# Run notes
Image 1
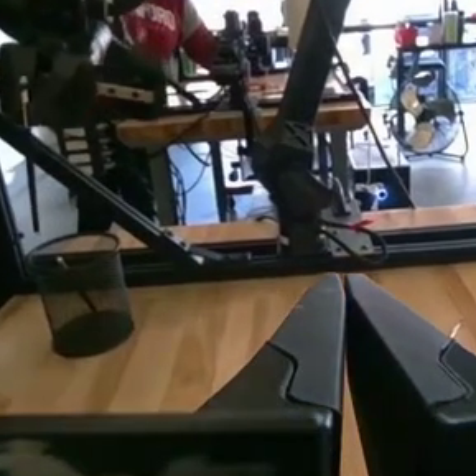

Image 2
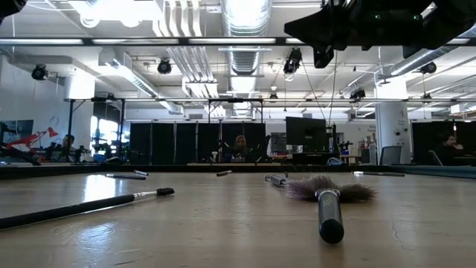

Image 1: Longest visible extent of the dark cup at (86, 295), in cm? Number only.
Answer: 12.3
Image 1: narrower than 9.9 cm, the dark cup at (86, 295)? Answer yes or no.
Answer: yes
